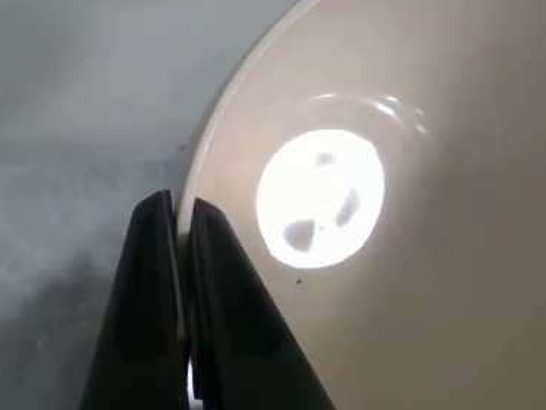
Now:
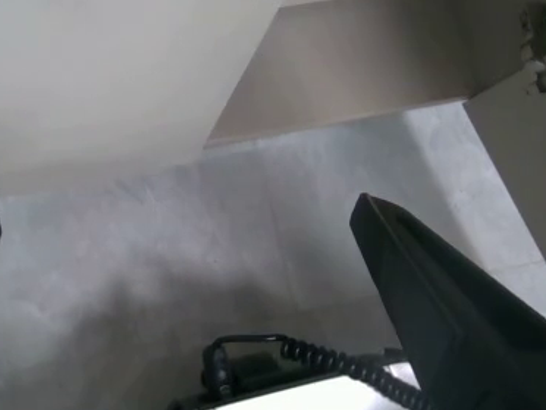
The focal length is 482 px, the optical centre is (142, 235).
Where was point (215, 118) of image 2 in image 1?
[199, 123]
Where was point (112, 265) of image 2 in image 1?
[79, 240]
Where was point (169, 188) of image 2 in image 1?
[138, 179]
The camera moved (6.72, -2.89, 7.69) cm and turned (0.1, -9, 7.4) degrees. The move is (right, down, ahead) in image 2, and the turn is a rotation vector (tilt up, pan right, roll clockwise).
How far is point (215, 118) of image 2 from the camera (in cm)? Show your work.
Match in image 1: (199, 123)
Lens distortion: small
Corrected for the turn = (199, 123) rotated by (-0.1, 9, -7.4) degrees = (262, 109)
Disparity in x = 262 - 215 = 47 px
Pixels from centre = 262 - 142 = 120 px
Depth = (focal length × move right - pixels from centre × move ahead) / disparity = (482 × 6.72 - 120 × 7.69) / 47 = (3239.04 - 922.8) / 47 = 2316.24 / 47 = 49.3 cm
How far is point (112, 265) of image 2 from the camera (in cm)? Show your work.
Match in image 1: (79, 240)
Lens distortion: small
Corrected for the turn = (79, 240) rotated by (-0.1, 9, -7.4) degrees = (156, 244)
Disparity in x = 156 - 112 = 44 px
Pixels from centre = 156 - 142 = 14 px
Depth = (focal length × move right - pixels from centre × move ahead) / disparity = (482 × 6.72 - 14 × 7.69) / 44 = (3239.04 - 107.66) / 44 = 3131.38 / 44 = 71.2 cm
